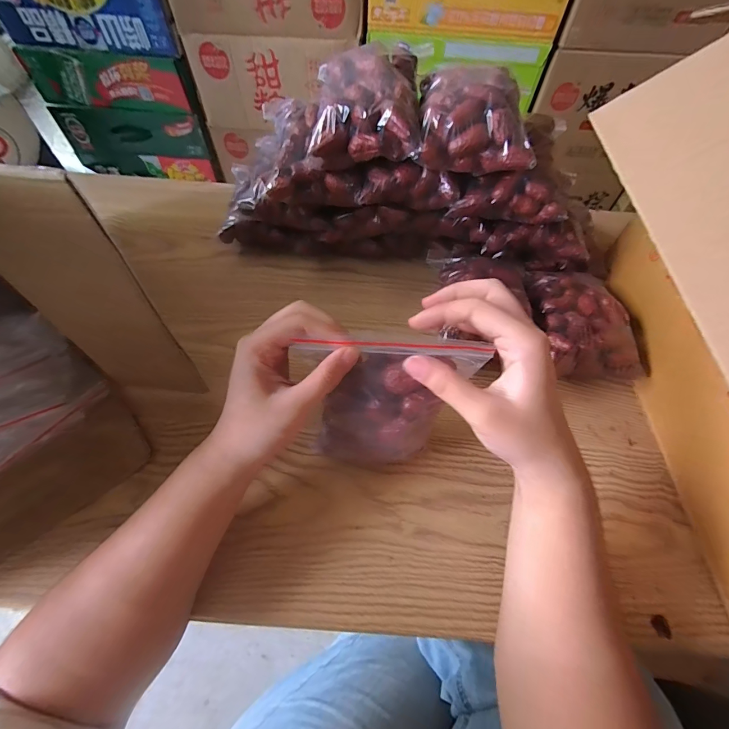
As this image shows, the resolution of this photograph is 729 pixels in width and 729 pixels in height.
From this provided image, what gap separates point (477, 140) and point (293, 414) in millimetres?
303

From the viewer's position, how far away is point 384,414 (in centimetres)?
27.8

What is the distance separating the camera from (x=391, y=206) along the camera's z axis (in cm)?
42.5

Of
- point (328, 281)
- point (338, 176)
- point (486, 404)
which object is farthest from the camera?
point (328, 281)

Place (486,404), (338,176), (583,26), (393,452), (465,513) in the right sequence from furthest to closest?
(583,26)
(338,176)
(465,513)
(393,452)
(486,404)

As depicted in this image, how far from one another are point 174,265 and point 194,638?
0.909m

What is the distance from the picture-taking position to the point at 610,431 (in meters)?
0.401

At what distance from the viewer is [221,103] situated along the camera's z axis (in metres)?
0.966

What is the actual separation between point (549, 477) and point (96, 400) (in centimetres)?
41.6

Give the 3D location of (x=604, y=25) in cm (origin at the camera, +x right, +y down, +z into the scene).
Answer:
(50.6, -71.6, 78.0)

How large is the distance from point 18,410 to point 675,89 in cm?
65.6

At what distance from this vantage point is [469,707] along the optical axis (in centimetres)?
36.3

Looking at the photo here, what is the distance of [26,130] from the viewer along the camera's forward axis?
0.929 metres

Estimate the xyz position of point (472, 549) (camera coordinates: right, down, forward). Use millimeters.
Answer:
(98, 169, 336)

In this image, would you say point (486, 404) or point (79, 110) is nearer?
point (486, 404)

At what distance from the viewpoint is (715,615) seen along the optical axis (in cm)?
31.8

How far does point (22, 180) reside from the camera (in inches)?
7.69

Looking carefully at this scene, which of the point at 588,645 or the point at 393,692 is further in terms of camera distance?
the point at 393,692

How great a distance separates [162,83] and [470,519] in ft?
4.008

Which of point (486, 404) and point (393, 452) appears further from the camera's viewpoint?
point (393, 452)

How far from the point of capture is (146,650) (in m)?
0.268

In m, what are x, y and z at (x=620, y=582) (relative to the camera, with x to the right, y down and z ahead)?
(0.227, 0.193, 0.328)

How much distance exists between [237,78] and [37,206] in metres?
0.924
